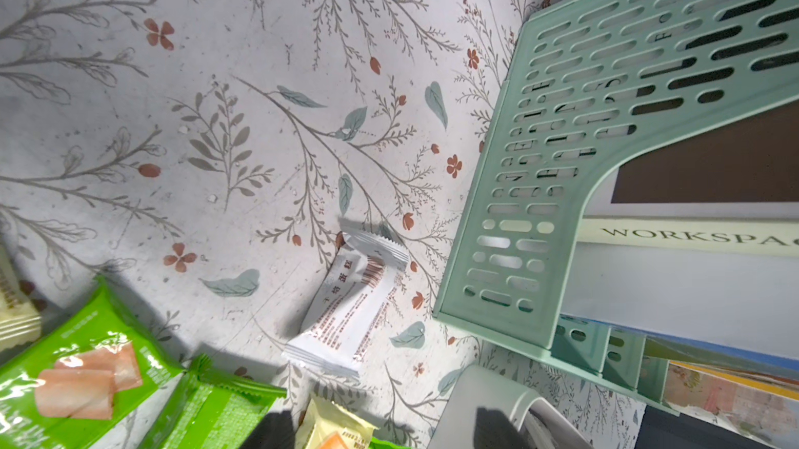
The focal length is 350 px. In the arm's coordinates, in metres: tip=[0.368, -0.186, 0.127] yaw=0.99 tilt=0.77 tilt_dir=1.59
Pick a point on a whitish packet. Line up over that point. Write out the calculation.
Whitish packet: at (330, 343)
Going straight down, the gripper lands at: (246, 325)
Offset right in the image ≈ 0.038 m
Offset up in the image ≈ -0.013 m
Image right, in the arm's axes = (cos(yaw), sin(yaw)) = (cos(0.99), sin(0.99)) = (0.549, 0.836)
Image up, in the arm's axes = (-sin(yaw), cos(yaw)) = (-0.836, 0.549)
Move = offset right × image right + offset up × image up = 0.038 × (0.549, 0.836) + (-0.013) × (-0.836, 0.549) = (0.032, 0.025) m
Target = tip + move = (0.368, -0.186) + (0.032, 0.025) = (0.400, -0.161) m
Distance to move = √(0.032² + 0.025²) = 0.041 m
Lined up before the move (within 0.02 m)? 0.041 ≥ 0.02, so no
